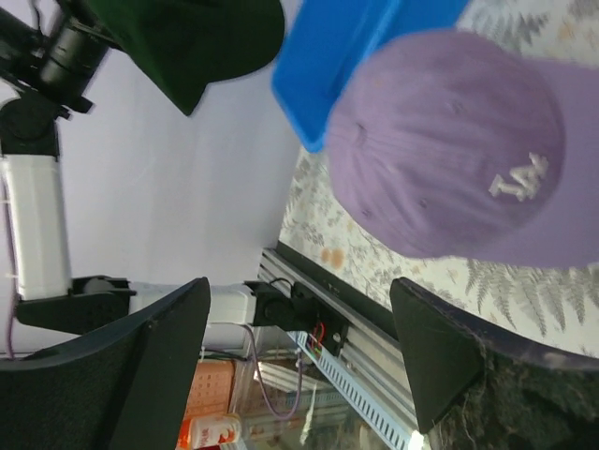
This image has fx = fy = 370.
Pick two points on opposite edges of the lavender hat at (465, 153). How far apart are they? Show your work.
True span ≈ 16.6 cm
Opposite edges: (458, 255), (475, 35)
Span in pixels = √((475 - 458)² + (255 - 35)²) = 221 px
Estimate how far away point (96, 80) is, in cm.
72.7
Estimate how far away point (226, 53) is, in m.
0.386
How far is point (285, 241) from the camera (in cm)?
88.0
